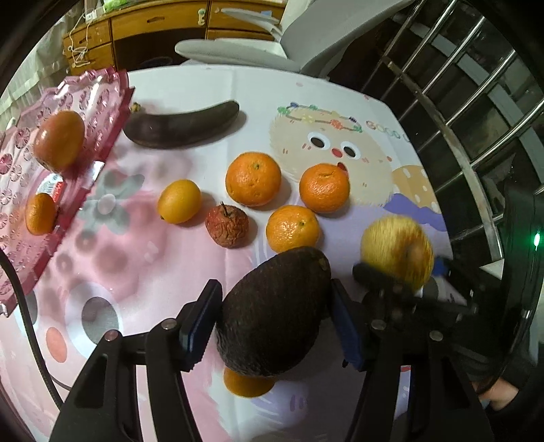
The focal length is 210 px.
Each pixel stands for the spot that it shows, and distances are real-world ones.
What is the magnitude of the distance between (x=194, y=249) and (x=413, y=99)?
60.7 cm

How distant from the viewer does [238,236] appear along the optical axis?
0.150m

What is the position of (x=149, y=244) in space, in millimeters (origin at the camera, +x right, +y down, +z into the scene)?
(-99, 11, 149)

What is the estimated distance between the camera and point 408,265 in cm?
13.4

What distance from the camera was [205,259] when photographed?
15.7cm

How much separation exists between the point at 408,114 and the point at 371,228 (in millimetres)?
492

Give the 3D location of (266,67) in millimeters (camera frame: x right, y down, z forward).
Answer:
(-8, -286, 285)

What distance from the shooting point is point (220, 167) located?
189 millimetres

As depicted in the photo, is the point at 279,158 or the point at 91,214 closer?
the point at 91,214

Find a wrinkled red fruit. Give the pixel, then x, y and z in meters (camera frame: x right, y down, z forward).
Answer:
[227, 225], at (-0.030, -0.004, 0.144)

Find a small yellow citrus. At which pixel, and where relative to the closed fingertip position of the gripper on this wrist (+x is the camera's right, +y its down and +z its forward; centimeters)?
[179, 201], offset (-6.6, -5.6, 1.1)

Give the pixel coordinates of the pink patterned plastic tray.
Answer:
[102,99]

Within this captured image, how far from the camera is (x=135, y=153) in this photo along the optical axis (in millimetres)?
173

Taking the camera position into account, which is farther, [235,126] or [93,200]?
[235,126]

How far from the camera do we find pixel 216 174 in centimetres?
18.5

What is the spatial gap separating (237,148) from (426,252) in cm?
20.0

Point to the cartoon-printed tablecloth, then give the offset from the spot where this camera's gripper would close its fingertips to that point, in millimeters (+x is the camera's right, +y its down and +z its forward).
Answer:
[143,258], offset (-102, -12, 13)

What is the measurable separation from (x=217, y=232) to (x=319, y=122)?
0.205 m

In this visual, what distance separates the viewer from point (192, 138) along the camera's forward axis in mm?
181

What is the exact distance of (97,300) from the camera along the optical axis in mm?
121

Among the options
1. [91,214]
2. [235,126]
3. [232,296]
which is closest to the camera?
[232,296]

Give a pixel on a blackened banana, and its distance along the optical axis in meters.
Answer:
(182, 126), 0.168 meters
